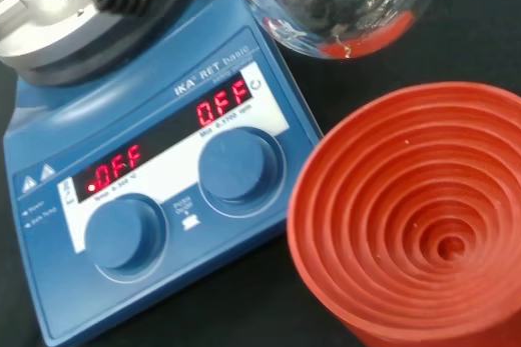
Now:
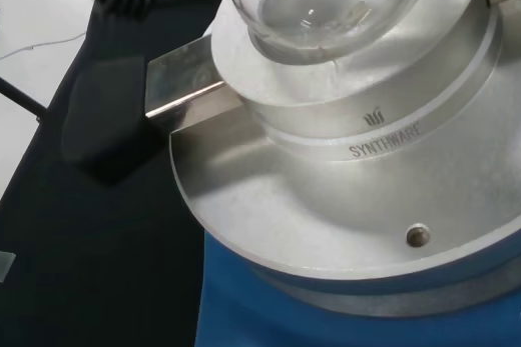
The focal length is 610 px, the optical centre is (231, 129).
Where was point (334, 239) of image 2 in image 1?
[51, 30]
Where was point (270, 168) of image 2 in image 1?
[28, 20]
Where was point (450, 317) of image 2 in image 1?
[120, 66]
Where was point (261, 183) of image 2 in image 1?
[23, 26]
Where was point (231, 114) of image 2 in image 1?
[12, 6]
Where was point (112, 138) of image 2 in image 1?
out of view
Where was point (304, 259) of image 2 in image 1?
[38, 42]
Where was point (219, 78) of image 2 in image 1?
out of view
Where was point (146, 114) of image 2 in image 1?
out of view
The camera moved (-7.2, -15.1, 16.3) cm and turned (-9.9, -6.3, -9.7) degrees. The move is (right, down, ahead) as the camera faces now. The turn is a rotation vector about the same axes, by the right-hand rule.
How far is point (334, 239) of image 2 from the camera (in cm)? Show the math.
Match in image 1: (51, 30)
Lens distortion: small
Without the rotation = (51, 30) rotated by (9.9, 6.3, 9.7) degrees = (143, -103)
Parallax in y = -103 - 239 = -342 px
Pixels from centre = -103 - 129 = -232 px
Depth = (focal length · move down - pixels from centre · move ahead) / parallax = (610 · (-15.1) - (-232) · 16.3) / (-342) = (-9211 - (-3781.6)) / (-342) = -5429.4 / (-342) = 15.9 cm
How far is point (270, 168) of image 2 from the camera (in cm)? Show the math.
Match in image 1: (28, 20)
Lens distortion: small
Without the rotation = (28, 20) rotated by (9.9, 6.3, 9.7) degrees = (122, -117)
Parallax in y = -117 - 168 = -285 px
Pixels from centre = -117 - 129 = -246 px
Depth = (focal length · move down - pixels from centre · move ahead) / parallax = (610 · (-15.1) - (-246) · 16.3) / (-285) = (-9211 - (-4009.8)) / (-285) = -5201.2 / (-285) = 18.2 cm
